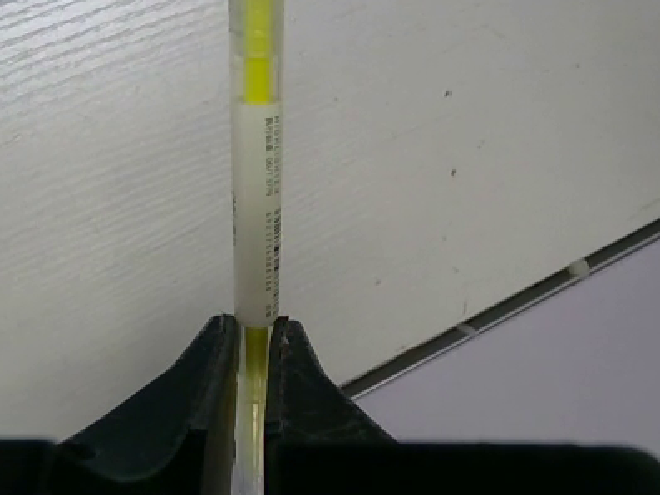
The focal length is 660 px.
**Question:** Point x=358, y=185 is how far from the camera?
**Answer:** 0.287 meters

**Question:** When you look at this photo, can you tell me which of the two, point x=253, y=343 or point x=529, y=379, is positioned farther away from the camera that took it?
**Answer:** point x=529, y=379

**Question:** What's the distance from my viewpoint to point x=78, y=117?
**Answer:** 0.248 meters

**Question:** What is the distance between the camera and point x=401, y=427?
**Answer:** 0.309 meters

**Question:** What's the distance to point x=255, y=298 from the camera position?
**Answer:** 0.138 meters

